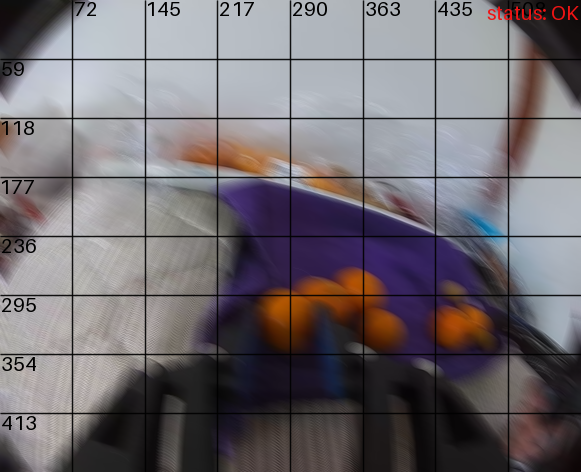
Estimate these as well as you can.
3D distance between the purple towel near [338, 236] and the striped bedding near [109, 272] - 24.0 centimeters
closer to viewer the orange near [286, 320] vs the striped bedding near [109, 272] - the orange
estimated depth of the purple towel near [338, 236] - 25.5 centimeters
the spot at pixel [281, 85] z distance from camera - 29.7 centimeters
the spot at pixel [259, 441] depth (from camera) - 9.3 centimeters
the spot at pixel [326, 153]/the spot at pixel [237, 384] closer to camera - the spot at pixel [237, 384]
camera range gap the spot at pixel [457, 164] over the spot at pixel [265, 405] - 16.7 centimeters
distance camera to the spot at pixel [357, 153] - 34.6 centimeters
